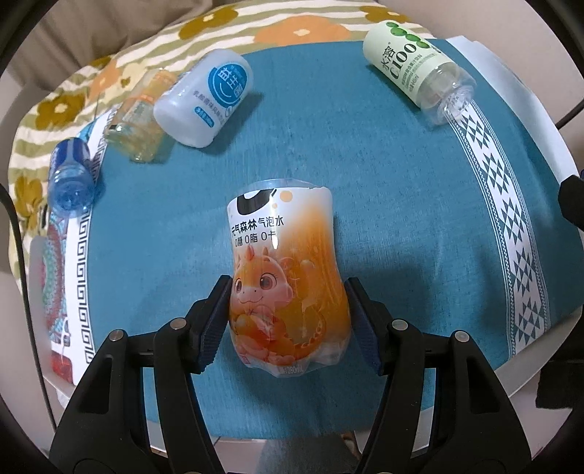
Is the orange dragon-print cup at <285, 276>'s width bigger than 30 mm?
yes

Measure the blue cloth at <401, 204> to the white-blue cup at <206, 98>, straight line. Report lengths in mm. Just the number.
158

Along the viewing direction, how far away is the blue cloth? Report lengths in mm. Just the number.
146

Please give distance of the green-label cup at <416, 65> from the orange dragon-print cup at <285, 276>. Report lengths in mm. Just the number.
186

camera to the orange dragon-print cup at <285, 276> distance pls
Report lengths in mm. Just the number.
83

